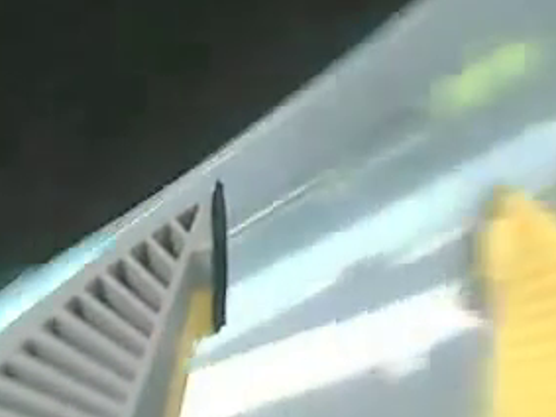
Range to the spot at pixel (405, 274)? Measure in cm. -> 22 centimetres.
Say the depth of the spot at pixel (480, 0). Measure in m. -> 0.22 metres.
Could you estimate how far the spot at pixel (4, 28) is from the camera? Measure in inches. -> 9 inches.
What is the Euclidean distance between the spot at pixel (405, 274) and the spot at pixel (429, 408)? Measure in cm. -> 3 centimetres.
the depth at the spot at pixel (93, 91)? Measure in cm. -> 22 centimetres.
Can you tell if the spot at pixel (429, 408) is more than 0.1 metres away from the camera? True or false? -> True.
